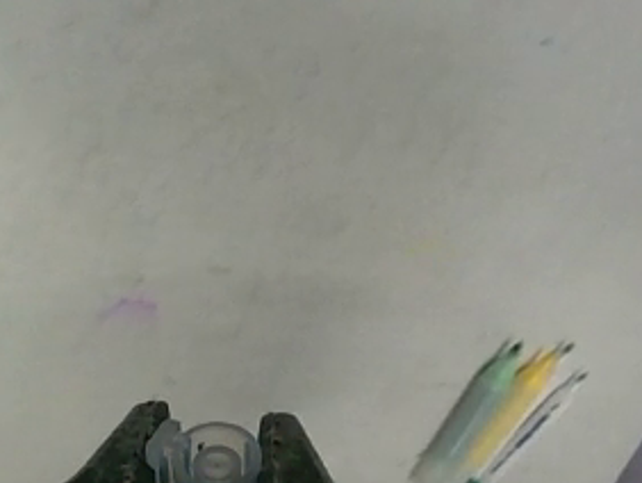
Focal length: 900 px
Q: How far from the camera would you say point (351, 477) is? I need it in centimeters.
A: About 49.8 centimeters.
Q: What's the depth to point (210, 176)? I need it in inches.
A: About 12.9 inches.
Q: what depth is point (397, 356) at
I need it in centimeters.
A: About 46.7 centimeters.
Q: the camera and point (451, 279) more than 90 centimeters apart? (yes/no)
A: No.
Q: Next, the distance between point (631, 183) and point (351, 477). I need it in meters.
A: About 0.235 meters.
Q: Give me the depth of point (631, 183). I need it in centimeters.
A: About 53.7 centimeters.
